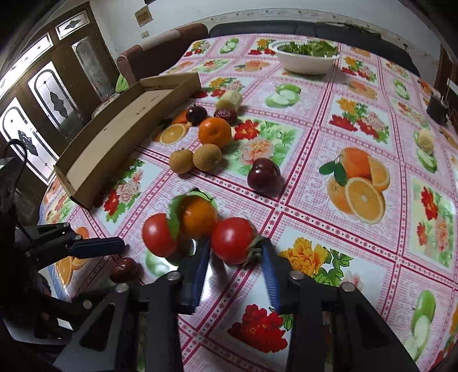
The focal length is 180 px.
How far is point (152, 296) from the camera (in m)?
0.06
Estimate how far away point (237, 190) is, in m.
0.16
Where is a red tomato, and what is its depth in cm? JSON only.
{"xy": [158, 240], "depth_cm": 11.8}
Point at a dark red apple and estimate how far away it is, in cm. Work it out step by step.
Pixel: (264, 174)
Edge pixels: (254, 190), (272, 161)
Size in pixels = √((272 - 254)² + (190 - 161)²) = 34 px
Real size ≈ 2.8 cm
Depth = focal length · real size / size in pixels = 180 · 2.8 / 34 = 14.8 cm
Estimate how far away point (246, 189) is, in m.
0.16
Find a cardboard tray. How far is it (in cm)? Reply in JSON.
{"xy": [100, 149], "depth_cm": 25.2}
